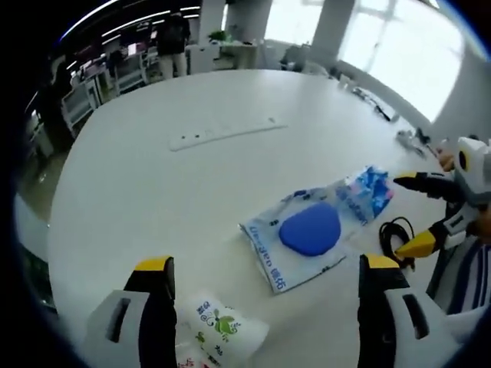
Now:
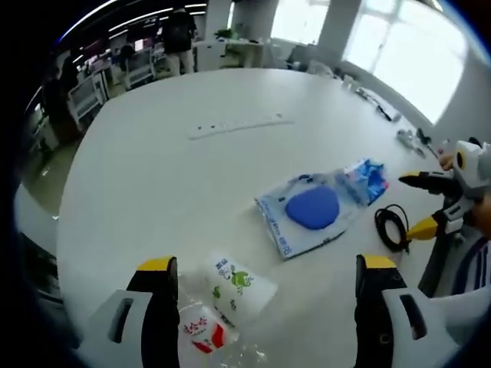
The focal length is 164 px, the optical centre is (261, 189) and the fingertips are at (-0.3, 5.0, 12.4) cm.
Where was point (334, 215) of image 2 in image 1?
[335, 236]
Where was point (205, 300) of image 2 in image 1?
[191, 341]
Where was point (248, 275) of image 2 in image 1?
[234, 320]
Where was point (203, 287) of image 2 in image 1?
[187, 330]
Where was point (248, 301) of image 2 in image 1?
[236, 348]
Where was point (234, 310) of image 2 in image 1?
[220, 355]
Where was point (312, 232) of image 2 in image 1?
[310, 260]
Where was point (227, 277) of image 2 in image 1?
[210, 323]
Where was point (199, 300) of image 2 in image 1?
[184, 341]
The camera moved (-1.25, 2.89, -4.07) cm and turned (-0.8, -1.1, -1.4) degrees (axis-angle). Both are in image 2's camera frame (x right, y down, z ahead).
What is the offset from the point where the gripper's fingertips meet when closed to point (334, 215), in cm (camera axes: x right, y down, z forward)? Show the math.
Same point in image 1: (335, 236)
Lens distortion: too large to triangulate
Depth ≈ 27.0 cm
Right of the camera ≈ 13.0 cm
Down from the camera ≈ 4.6 cm
Offset = (right, down, depth) − fingertips = (13.0, 4.6, 27.0) − (-0.3, 5.0, 12.4) = (13.3, -0.4, 14.6) cm
If I closed now, would that point be between the fingertips? no
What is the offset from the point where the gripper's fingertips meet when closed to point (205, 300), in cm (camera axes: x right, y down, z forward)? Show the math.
Same point in image 1: (191, 341)
Lens distortion: too large to triangulate
Depth ≈ 14.2 cm
Right of the camera ≈ -6.2 cm
Down from the camera ≈ 12.3 cm
Offset = (right, down, depth) − fingertips = (-6.2, 12.3, 14.2) − (-0.3, 5.0, 12.4) = (-5.9, 7.3, 1.8) cm
If I closed now, would that point be between the fingertips? no
